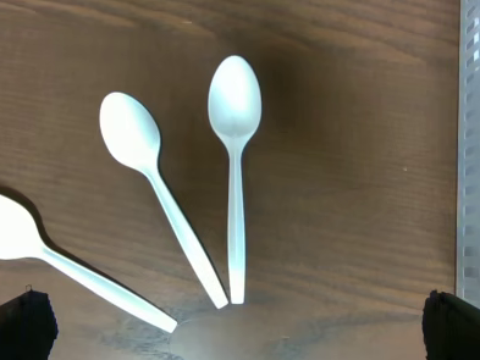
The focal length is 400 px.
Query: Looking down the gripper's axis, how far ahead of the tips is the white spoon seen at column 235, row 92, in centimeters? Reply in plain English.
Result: Along the tool axis, the white spoon seen at column 235, row 92 sits beyond the tool tip by 20.5 cm.
